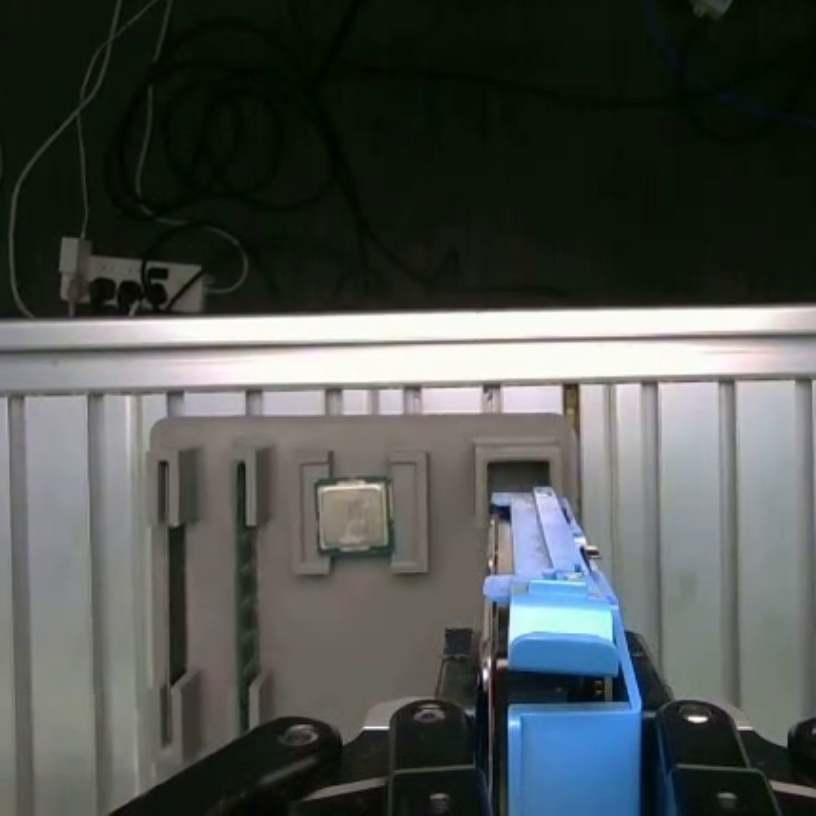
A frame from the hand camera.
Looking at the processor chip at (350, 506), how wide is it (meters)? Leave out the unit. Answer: 0.034
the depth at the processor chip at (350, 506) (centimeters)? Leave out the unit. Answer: 35.7
